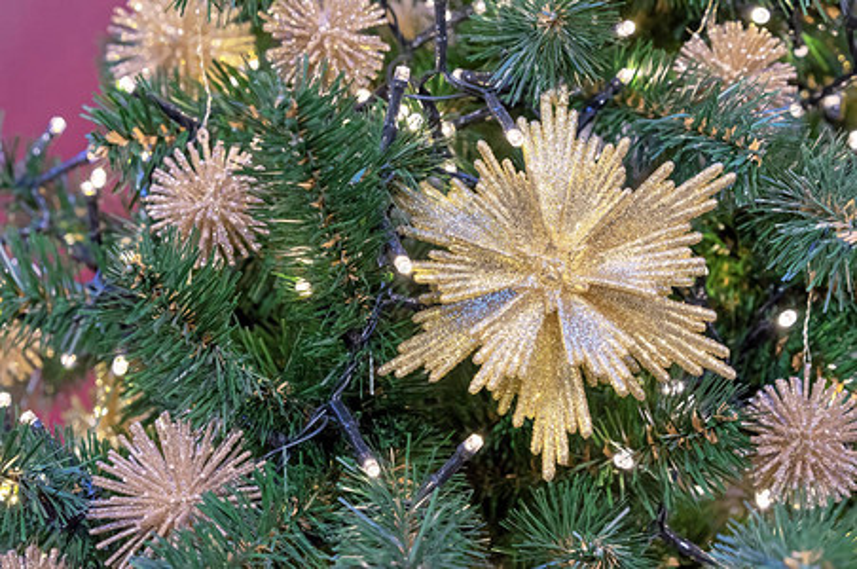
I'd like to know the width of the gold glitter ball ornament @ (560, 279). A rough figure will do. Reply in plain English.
The gold glitter ball ornament @ (560, 279) is approximately 14 cm in width.
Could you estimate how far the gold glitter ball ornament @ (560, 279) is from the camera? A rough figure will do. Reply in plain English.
Looking through the camera, the gold glitter ball ornament @ (560, 279) is about 50 cm away.
